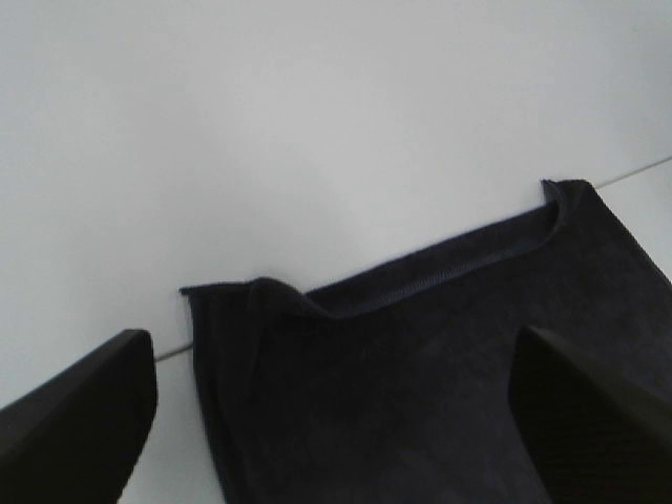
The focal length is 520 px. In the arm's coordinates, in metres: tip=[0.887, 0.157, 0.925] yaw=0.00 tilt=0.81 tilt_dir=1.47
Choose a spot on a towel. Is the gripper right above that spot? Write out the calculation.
Towel: at (441, 358)
Spot straight below the gripper: (287, 429)
Error right in the image ≈ 0.094 m
Error up in the image ≈ 0.043 m
Image right, in the arm's axes = (cos(yaw), sin(yaw)) = (cos(0.00), sin(0.00)) = (1.000, 0.000)
Image up, in the arm's axes = (-sin(yaw), cos(yaw)) = (0.000, 1.000)
Move = error right × image right + error up × image up = 0.094 × (1.000, 0.000) + 0.043 × (0.000, 1.000) = (0.094, 0.043) m
Target = tip + move = (0.887, 0.157) + (0.094, 0.043) = (0.981, 0.200) m
Distance to move = √(0.094² + 0.043²) = 0.103 m
Lined up (within 0.02 m)? 0.103 ≥ 0.02, so no
